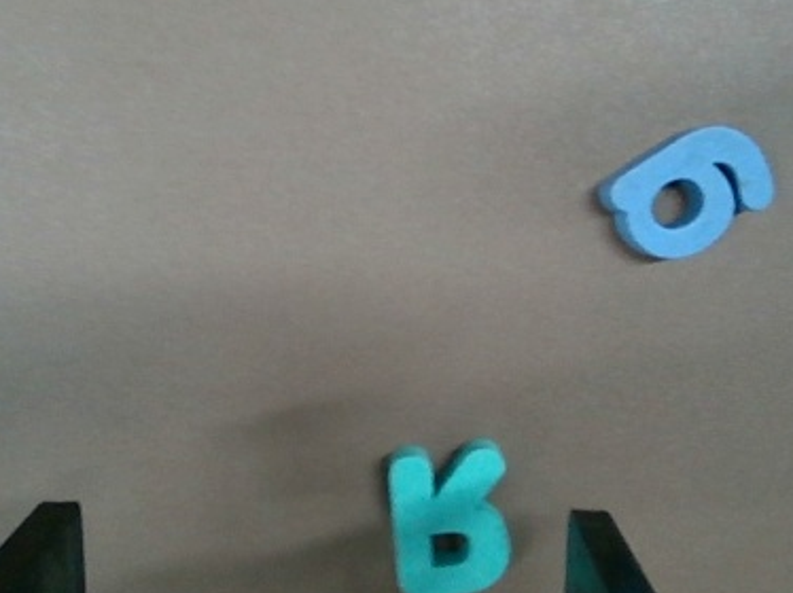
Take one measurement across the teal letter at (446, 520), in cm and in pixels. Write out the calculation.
Actual size ≈ 2.4 cm
Endpoints: (391, 526), (501, 515)
Apparent size = √((501 − 391)² + (526 − 515)²) = 111 px
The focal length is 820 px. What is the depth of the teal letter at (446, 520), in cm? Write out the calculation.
Distance from the camera = focal length × actual size / apparent size = 820 × 2.4 / 111 = 17.7 cm
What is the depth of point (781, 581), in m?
0.192
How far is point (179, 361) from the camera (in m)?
0.184
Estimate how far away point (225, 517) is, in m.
0.189
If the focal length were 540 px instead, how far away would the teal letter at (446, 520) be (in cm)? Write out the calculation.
Distance from the camera = focal length × actual size / apparent size = 540 × 2.4 / 111 = 11.7 cm
